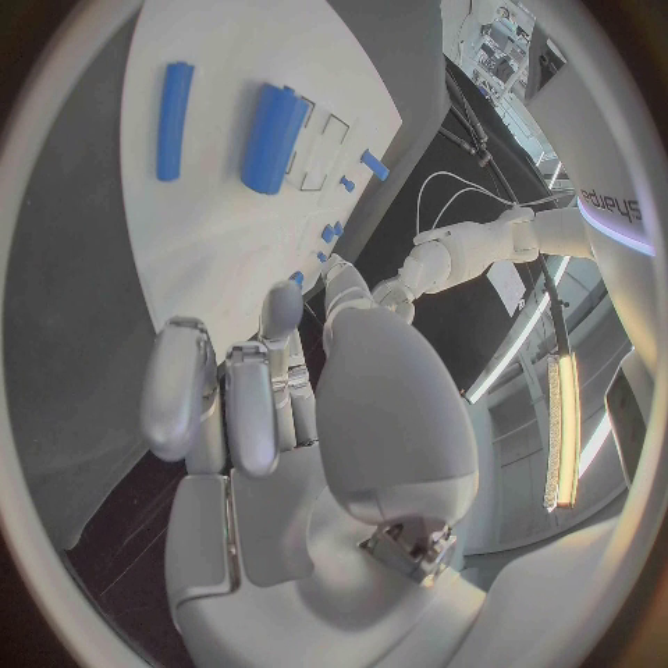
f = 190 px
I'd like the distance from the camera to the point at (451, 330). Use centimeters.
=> About 96.3 centimeters
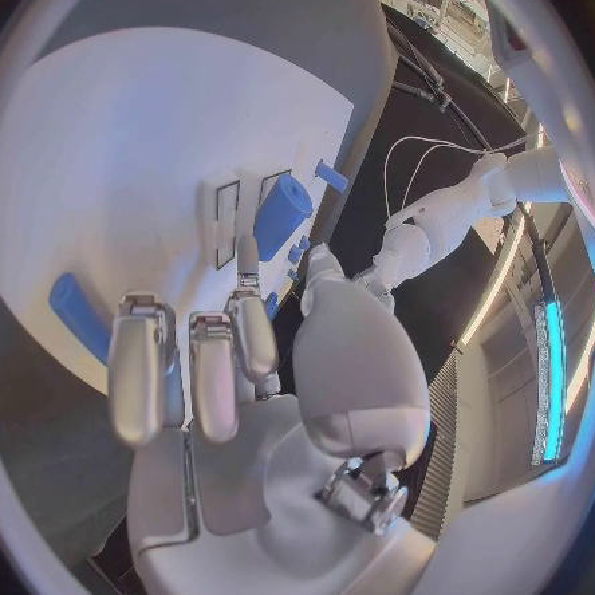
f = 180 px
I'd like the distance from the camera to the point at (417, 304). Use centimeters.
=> About 93.1 centimeters
